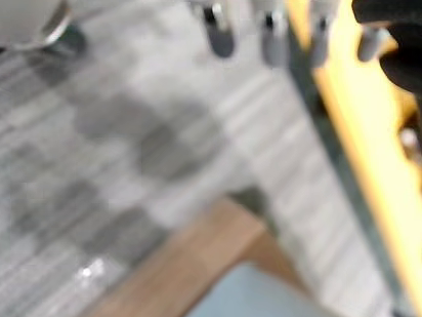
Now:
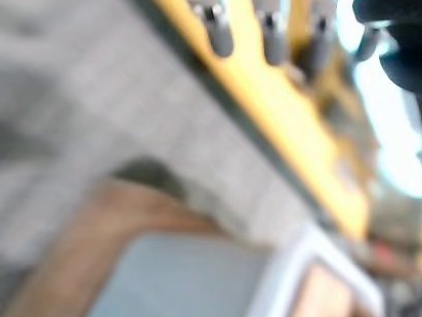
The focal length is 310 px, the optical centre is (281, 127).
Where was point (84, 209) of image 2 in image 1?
[197, 218]
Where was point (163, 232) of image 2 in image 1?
[258, 264]
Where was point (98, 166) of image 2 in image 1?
[217, 183]
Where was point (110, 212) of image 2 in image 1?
[217, 228]
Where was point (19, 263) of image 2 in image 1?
[139, 247]
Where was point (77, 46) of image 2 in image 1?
[232, 80]
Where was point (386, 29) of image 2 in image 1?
on the gripper
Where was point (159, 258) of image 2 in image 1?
[253, 289]
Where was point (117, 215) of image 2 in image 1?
[223, 233]
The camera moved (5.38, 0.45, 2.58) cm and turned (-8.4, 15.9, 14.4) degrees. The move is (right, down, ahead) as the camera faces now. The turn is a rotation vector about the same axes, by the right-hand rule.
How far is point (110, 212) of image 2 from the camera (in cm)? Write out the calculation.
Match in image 1: (217, 228)
Lens distortion: small
With the camera's turn undone = (217, 228) rotated by (8.4, -15.9, -14.4) degrees = (149, 211)
Shift in x = 149 - 110 = 39 px
Pixels from centre = 149 - 281 = -132 px
Depth = (focal length * move right - pixels from centre * move ahead) / shift = (310 * 5.38 - (-132) * 2.58) / 39 = (1667.8 - (-340.56)) / 39 = 2008.36 / 39 = 51.5 cm
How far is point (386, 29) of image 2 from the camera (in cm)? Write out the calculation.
Match in image 1: it moves with the camera, so can't triangulate
Depth by eye: about 7.8 cm
